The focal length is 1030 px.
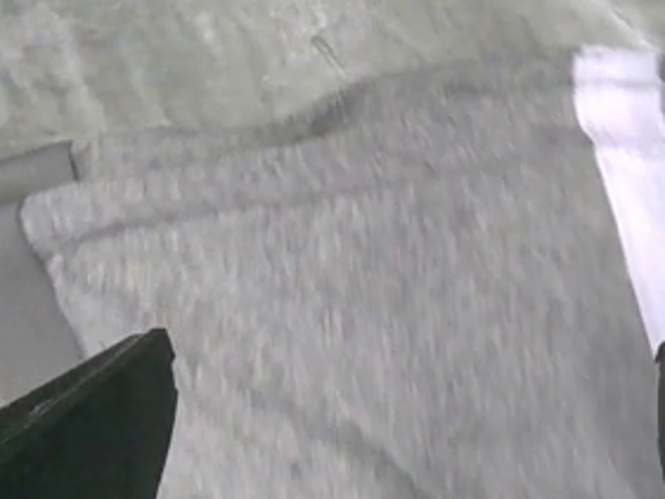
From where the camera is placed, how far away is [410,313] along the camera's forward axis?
25.4cm

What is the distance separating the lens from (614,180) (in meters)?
0.226

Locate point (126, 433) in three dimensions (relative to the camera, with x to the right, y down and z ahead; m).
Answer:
(-0.025, 0.023, 0.133)

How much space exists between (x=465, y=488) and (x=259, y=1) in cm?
13.1

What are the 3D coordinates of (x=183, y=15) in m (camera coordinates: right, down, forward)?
(-0.037, -0.059, 0.264)

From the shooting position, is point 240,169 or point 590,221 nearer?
point 590,221

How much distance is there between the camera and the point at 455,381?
0.253 metres

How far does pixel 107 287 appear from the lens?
286 mm

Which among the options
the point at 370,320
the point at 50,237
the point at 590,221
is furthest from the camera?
the point at 50,237

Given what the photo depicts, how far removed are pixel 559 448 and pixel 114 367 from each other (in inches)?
5.68

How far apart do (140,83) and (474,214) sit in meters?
0.094

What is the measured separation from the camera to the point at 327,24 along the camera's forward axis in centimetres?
24.9

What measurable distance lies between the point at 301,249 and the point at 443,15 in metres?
0.069

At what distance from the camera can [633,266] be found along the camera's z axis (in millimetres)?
228

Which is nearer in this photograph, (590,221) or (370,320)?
(590,221)

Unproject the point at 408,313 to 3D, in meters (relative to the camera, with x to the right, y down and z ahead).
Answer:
(0.019, 0.016, 0.255)

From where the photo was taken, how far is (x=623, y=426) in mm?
238

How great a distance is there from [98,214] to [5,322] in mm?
44

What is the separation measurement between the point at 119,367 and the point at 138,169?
0.151 m

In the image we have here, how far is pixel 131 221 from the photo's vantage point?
28.1 centimetres

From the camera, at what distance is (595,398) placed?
0.787 ft

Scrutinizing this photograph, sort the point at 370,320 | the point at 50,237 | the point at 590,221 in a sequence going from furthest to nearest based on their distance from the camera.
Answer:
the point at 50,237, the point at 370,320, the point at 590,221

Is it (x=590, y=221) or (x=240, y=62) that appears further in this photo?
(x=240, y=62)
